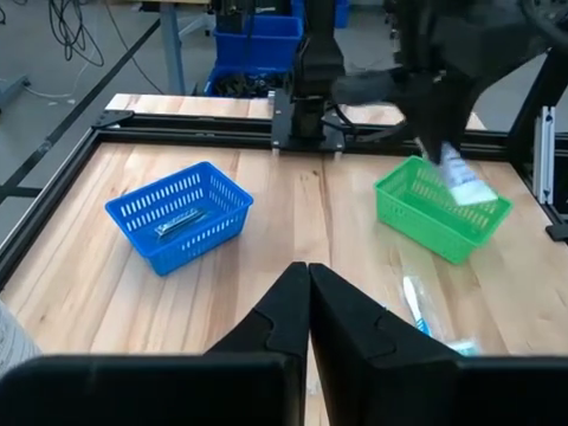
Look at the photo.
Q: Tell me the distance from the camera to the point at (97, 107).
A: 2.46 m
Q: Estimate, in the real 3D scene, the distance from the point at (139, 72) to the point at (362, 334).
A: 3.21 m
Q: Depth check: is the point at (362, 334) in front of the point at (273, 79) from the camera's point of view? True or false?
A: True
